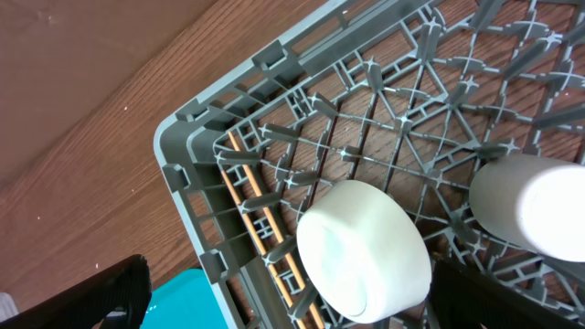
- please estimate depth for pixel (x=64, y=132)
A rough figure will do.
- That's 49 cm.
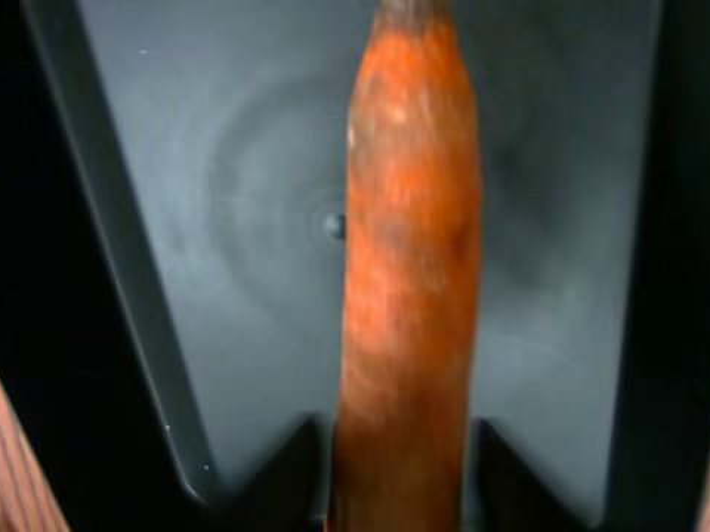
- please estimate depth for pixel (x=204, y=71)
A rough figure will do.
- That's 14 cm.
